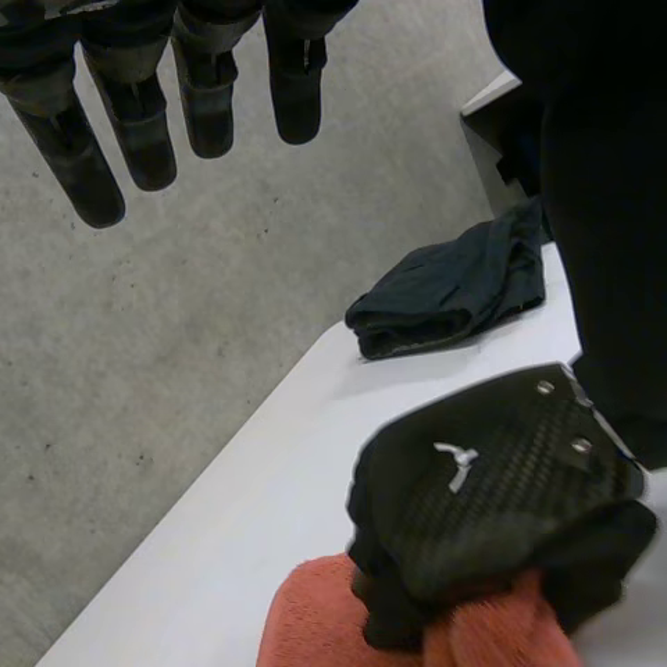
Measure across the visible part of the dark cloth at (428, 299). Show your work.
Actual size ≈ 24.4 cm
Opposite edges: (355, 332), (539, 251)
Size in the image = √((539 − 355)² + (332 − 251)²) = 201 px
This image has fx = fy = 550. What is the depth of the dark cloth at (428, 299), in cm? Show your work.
Depth = focal length × actual size / size in the image = 550 × 24.4 / 201 = 66.8 cm
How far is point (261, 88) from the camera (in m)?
1.041
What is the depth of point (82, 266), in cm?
71.4
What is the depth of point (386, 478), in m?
0.227
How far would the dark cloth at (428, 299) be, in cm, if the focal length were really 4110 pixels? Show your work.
Depth = focal length × actual size / size in the image = 4110 × 24.4 / 201 = 498.9 cm
